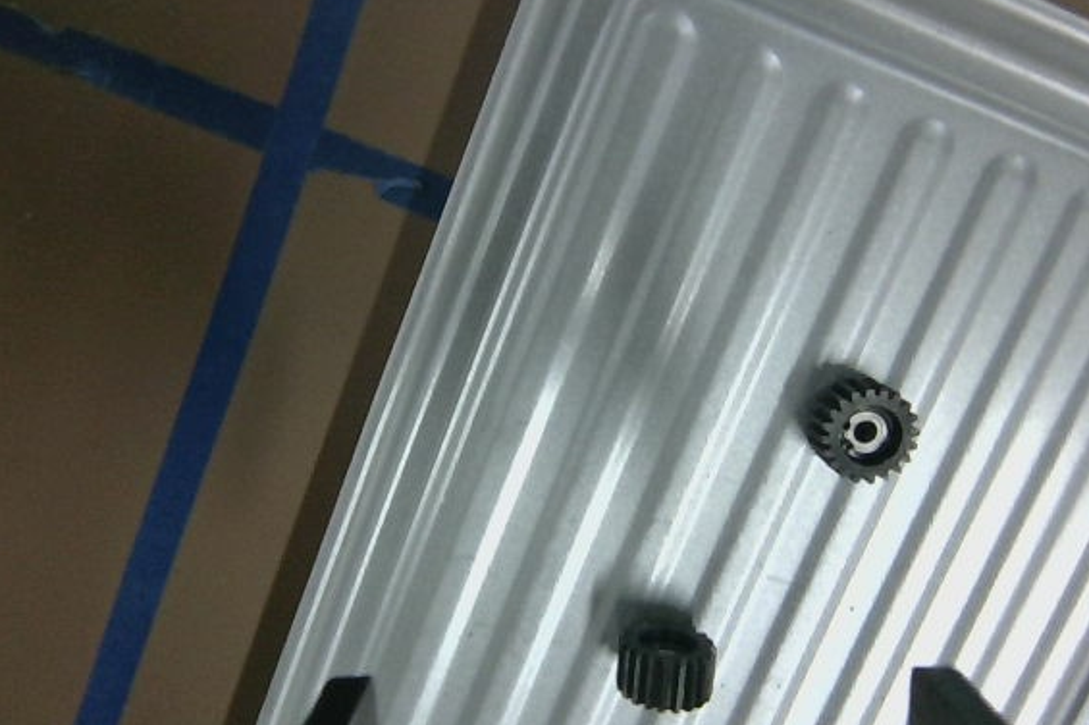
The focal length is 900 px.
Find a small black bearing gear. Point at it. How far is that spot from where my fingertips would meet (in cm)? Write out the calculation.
Where the fingertips would meet: pixel (636, 693), depth ≈ 16.0 cm
Small black bearing gear: pixel (860, 427), depth ≈ 19.6 cm
Forward = object depth − fingertip depth = 19.6 − 16.0 = 3.6 cm
Right of the fingertips ≈ 5.2 cm
Down from the fingertips ≈ -4.5 cm
Distance = √(forward² + right² + down²) = √(3.6² + 5.2² + (-4.5)²) = 7.8 cm
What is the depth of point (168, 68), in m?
0.19
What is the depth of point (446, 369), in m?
0.20
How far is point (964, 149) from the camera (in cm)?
19.3
